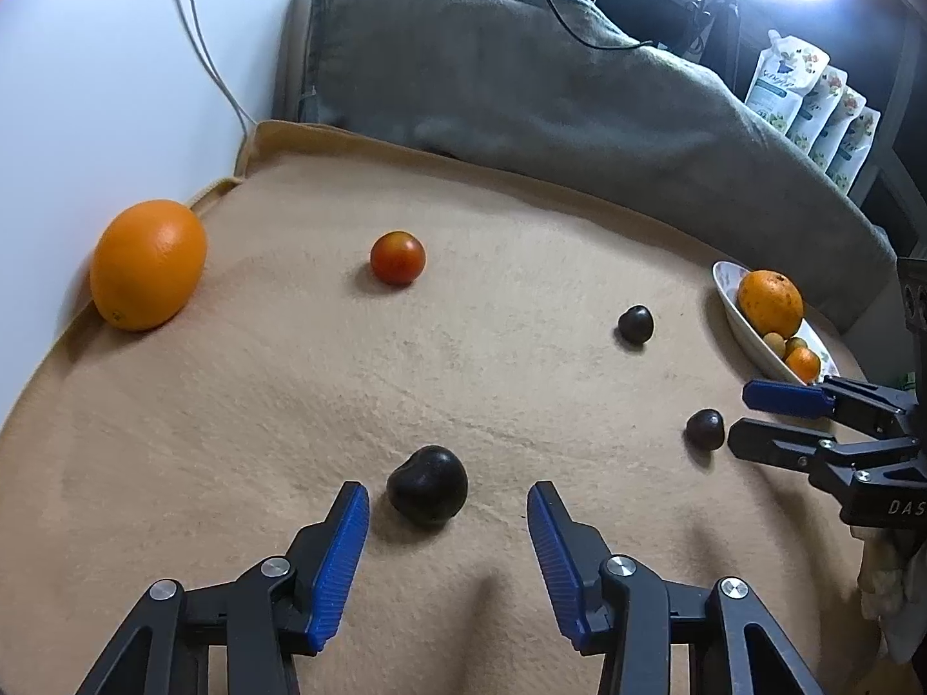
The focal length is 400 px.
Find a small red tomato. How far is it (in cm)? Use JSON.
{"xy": [397, 257], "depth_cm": 20.5}
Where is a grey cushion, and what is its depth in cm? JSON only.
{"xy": [554, 89], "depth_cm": 26.0}
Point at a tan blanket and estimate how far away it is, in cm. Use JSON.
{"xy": [263, 412], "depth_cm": 14.8}
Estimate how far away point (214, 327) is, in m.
0.172
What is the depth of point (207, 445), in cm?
13.3
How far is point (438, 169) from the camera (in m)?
0.319
